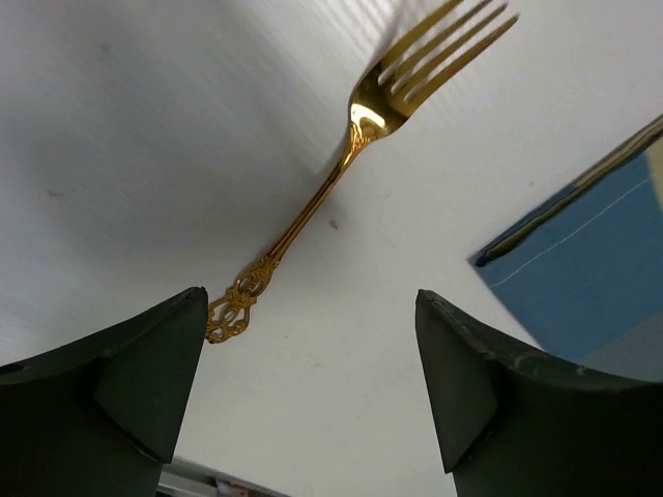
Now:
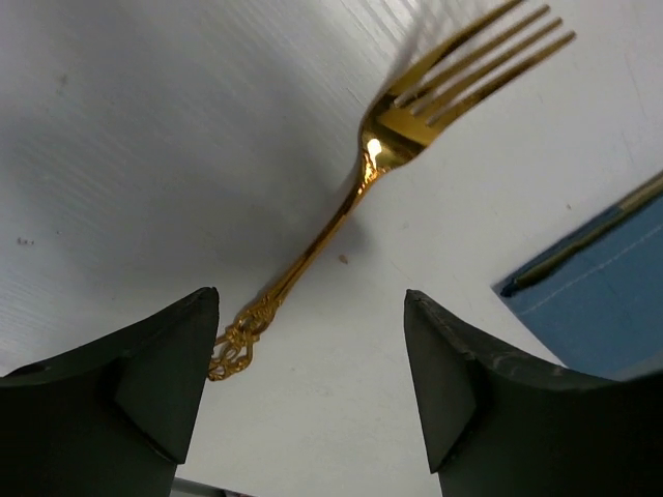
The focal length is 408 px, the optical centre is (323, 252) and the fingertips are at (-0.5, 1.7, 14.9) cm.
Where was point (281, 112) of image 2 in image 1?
[273, 92]
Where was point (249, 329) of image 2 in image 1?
[247, 290]
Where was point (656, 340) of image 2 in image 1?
[620, 319]
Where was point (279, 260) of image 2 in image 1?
[276, 223]
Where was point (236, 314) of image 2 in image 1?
[236, 275]
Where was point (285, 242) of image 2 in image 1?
[282, 203]
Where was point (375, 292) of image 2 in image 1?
[363, 259]
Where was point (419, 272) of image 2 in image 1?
[402, 241]
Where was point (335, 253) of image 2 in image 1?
[326, 218]
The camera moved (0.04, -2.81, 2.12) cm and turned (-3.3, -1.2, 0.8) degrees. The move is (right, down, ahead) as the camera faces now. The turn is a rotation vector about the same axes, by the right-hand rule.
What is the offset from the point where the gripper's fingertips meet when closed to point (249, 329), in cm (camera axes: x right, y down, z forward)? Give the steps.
Same point in image 1: (247, 290)
Lens distortion: small
With the camera's turn undone = (247, 290) rotated by (3.3, 1.2, -0.8) degrees = (256, 267)
Shift in y = 267 - 329 = -62 px
Pixels from centre = 267 - 252 = 15 px
Depth = (focal length × move down - pixels from centre × move ahead) / shift = (408 × (-2.81) - 15 × 2.12) / (-62) = (-1146.48 - 31.8) / (-62) = -1178.28 / (-62) = 19.0 cm
Right of the camera = (x - centre x) × depth / focal length = (249 - 323) × 19.0 / 408 = -3.4 cm
Down from the camera = (y - centre y) × depth / focal length = (329 - 252) × 19.0 / 408 = 3.6 cm
From the fingertips = (right, down, depth) - fingertips = (-3.4, 3.6, 19.0) - (-0.5, 1.7, 14.9) = (-2.9, 1.9, 4.1) cm
Would closing now pinch that exact spot? no
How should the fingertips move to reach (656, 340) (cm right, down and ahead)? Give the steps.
Same point in image 1: (620, 319)
Lens distortion: small
With the camera's turn undone = (620, 319) rotated by (3.3, 1.2, -0.8) degrees = (632, 292)
Shift in y = 292 - 340 = -48 px
Pixels from centre = 292 - 252 = 40 px
Depth = (focal length × move down - pixels from centre × move ahead) / shift = (408 × (-2.81) - 40 × 2.12) / (-48) = (-1146.48 - 84.8) / (-48) = -1231.28 / (-48) = 25.7 cm
Right of the camera ≈ 21.3 cm
Down from the camera ≈ 5.6 cm
From the fingertips = (right, down, depth) - fingertips = (21.3, 5.6, 25.7) - (-0.5, 1.7, 14.9) = (21.8, 3.9, 10.8) cm
Would closing now pinch that exact spot? no
